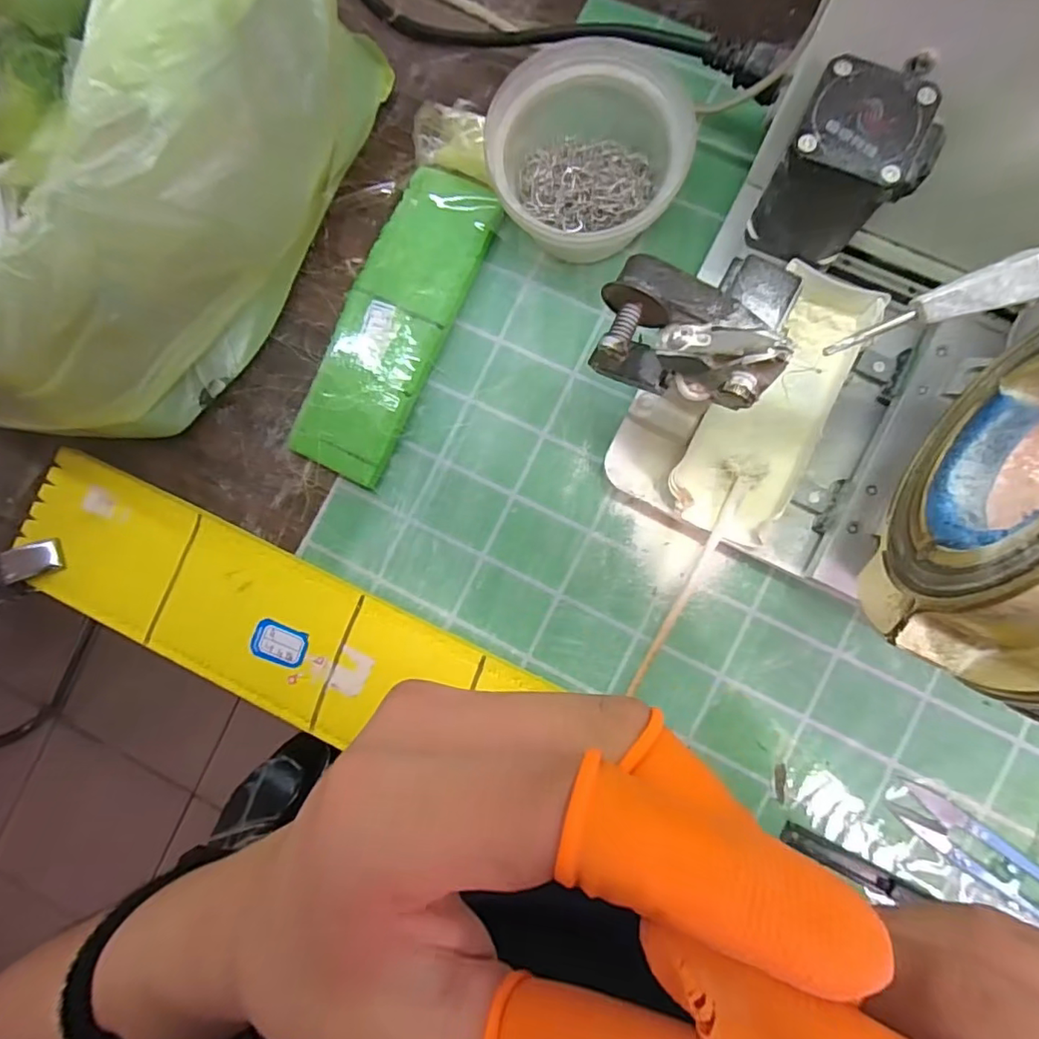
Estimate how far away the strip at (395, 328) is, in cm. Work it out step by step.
Endpoints: (462, 178), (326, 468)
Real span ~ 18.4 cm
Span in pixels = sqrt((462 - 326)**2 + (468 - 178)**2) = 320 px
Focal length ~ 550 px
Distance = focal length * real span / span in pixels = 550 * 18.4 / 320 = 31.6 cm
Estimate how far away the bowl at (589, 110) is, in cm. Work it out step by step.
Endpoints: (590, 38), (590, 264)
Real span ~ 11.9 cm
Span in pixels = 264 - 38 = 226 px
Distance = focal length * real span / span in pixels = 550 * 11.9 / 226 = 29.0 cm
